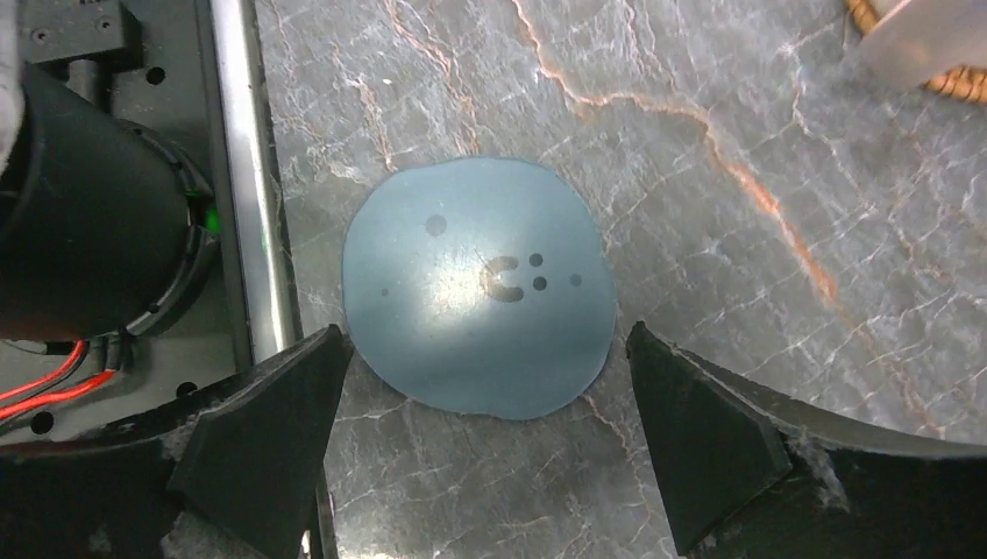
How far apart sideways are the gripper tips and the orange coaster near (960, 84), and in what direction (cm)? From here, 15.8 centimeters right.
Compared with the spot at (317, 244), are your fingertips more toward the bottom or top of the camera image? The fingertips are nearer the bottom of the camera image than the spot at (317, 244).
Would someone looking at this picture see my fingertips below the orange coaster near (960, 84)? Yes.
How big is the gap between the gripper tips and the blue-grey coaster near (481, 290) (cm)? Around 1.7 centimeters, I'd say.
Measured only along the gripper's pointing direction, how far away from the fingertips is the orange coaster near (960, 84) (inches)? Something like 2.9 inches.
